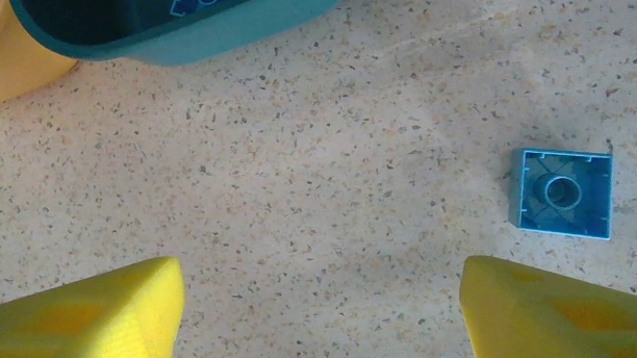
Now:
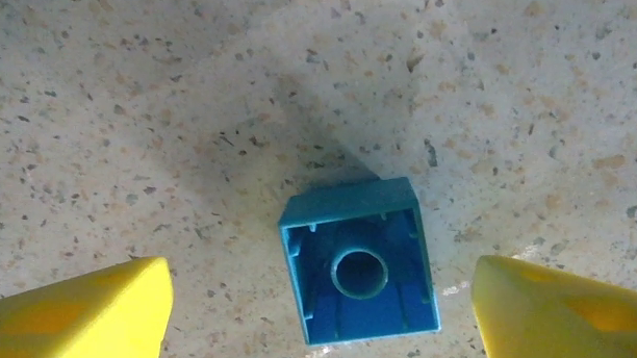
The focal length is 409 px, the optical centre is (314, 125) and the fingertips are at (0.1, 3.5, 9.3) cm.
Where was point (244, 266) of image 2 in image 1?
[462, 190]
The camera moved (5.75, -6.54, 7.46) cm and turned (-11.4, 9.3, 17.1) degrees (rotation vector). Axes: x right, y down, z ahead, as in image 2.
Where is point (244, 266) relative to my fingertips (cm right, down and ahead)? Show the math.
In image 1: (462, 190)
Lens distortion: small
Corrected for the turn = (462, 190) rotated by (11.4, -9.3, -17.1) degrees = (391, 73)
Parallax in y = 73 - 266 = -193 px
Pixels from centre = 73 - 125 = -52 px
Depth = (focal length × move down - pixels from centre × move ahead) / parallax = (409 × (-6.54) - (-52) × 7.46) / (-193) = (-2674.86 - (-387.92)) / (-193) = -2286.94 / (-193) = 11.8 cm
Right of the camera = (x - centre x) × depth / focal length = (244 - 314) × 11.8 / 409 = -2.0 cm
Down from the camera = (y - centre y) × depth / focal length = (266 - 125) × 11.8 / 409 = 4.1 cm
From the fingertips = (right, down, depth) - fingertips = (-2.0, 4.1, 11.8) - (0.1, 3.5, 9.3) = (-2.1, 0.6, 2.5) cm
Between the fingers? no
